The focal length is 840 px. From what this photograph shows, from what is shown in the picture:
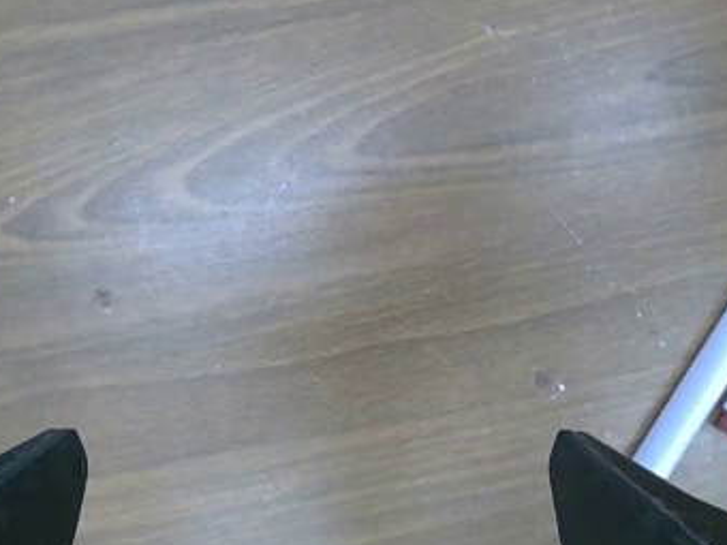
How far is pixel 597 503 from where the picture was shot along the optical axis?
121 mm

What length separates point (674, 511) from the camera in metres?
0.101

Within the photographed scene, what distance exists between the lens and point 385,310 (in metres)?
0.280

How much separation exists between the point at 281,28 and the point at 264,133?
0.109 ft

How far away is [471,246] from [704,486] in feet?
0.380

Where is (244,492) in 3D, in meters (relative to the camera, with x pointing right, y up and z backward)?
(-0.041, -0.076, -0.284)

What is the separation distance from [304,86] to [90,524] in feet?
0.547

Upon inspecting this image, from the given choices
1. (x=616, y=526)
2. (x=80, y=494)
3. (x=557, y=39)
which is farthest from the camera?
(x=557, y=39)

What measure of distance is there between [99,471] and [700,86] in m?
0.238

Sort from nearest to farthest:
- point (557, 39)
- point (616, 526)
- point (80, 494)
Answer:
1. point (616, 526)
2. point (80, 494)
3. point (557, 39)

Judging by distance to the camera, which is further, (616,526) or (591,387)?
(591,387)

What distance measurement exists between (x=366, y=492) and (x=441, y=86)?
0.138 m

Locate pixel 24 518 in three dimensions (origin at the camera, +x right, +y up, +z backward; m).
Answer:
(-0.050, -0.037, -0.121)

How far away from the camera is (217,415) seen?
0.927 feet

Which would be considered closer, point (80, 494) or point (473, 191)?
point (80, 494)

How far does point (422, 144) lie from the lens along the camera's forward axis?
0.277 metres

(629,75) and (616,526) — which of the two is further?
(629,75)

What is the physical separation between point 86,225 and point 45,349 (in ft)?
0.147

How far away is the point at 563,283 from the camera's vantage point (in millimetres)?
279

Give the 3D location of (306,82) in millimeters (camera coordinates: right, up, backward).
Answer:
(-18, 61, -275)

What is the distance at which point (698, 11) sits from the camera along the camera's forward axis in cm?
27.4

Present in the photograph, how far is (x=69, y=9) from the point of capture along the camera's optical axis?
0.899 feet

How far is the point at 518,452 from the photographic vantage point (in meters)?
0.283
